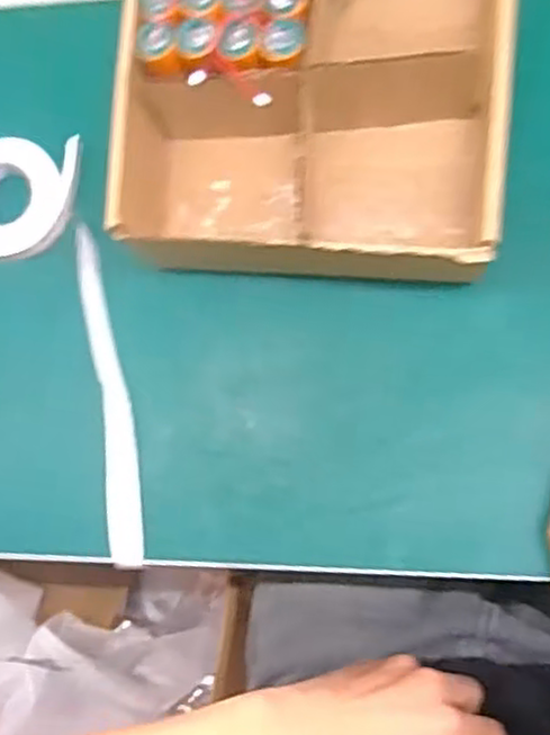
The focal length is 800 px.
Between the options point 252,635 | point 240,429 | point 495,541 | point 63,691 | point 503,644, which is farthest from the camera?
point 63,691

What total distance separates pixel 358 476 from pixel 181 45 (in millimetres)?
250

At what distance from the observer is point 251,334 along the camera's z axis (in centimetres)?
49.1

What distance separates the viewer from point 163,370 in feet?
1.58

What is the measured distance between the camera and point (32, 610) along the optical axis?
986mm

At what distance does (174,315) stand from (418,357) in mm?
150

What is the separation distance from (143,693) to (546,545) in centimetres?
71.4

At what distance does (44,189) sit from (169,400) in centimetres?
15.1

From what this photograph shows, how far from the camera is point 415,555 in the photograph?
0.44 m

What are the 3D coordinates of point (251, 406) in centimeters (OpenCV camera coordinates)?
(-1.4, 2.4, 47.3)

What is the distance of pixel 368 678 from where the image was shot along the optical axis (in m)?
0.45

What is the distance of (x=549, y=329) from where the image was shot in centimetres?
46.3

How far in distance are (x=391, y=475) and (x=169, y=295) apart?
176mm

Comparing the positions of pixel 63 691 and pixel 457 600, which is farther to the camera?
pixel 63 691

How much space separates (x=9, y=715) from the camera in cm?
99.4

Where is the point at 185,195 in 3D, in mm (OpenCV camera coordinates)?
(-55, -103, 491)

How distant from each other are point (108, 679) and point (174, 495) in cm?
61.0

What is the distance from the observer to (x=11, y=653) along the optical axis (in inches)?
36.75

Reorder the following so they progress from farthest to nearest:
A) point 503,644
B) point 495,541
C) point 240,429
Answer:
point 503,644
point 240,429
point 495,541

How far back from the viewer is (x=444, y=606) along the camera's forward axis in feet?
2.00

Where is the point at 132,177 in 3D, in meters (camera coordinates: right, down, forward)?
(-0.086, -0.113, 0.487)

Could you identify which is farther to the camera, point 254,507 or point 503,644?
point 503,644
